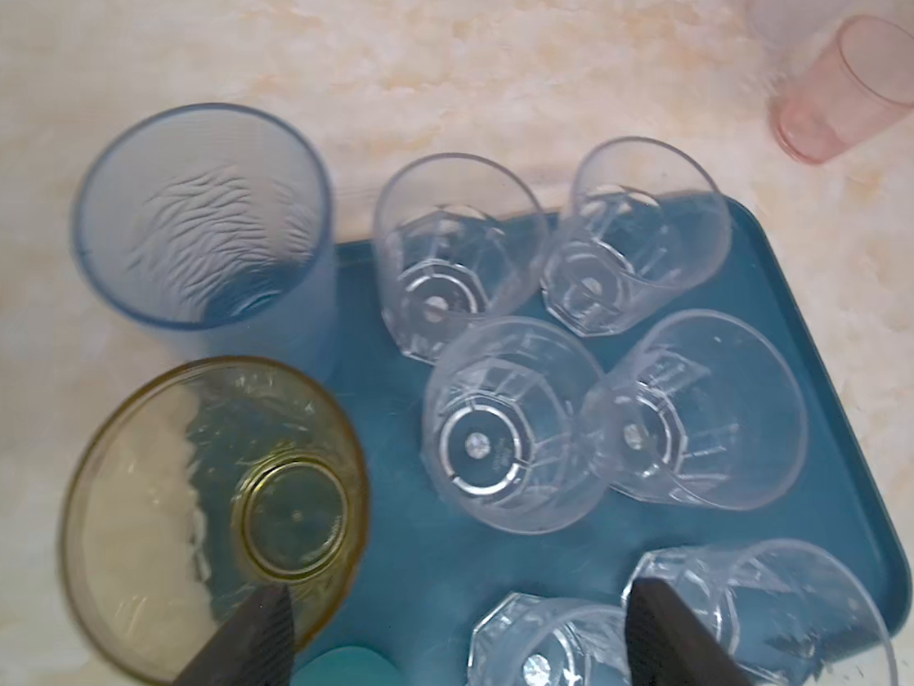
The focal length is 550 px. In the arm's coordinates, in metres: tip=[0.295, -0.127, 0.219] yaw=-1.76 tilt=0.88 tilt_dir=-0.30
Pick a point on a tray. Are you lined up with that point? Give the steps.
Tray: at (438, 570)
Where the gripper would land if it went straight down: (394, 580)
Offset right in the image ≈ 0.023 m
Offset up in the image ≈ 0.004 m
Image right, in the arm's axes = (cos(yaw), sin(yaw)) = (cos(-1.76), sin(-1.76)) = (-0.188, -0.982)
Image up, in the arm's axes = (-sin(yaw), cos(yaw)) = (0.982, -0.188)
Move = offset right * image right + offset up * image up = 0.023 * (-0.188, -0.982) + 0.004 * (0.982, -0.188) = (0.000, -0.023) m
Goal = tip + move = (0.295, -0.127) + (0.000, -0.023) = (0.295, -0.150) m
Length of the move = sqrt(0.000^2 + (-0.023)^2) = 0.023 m
Lined up (within 0.02 m)? 0.023 >= 0.02, so no
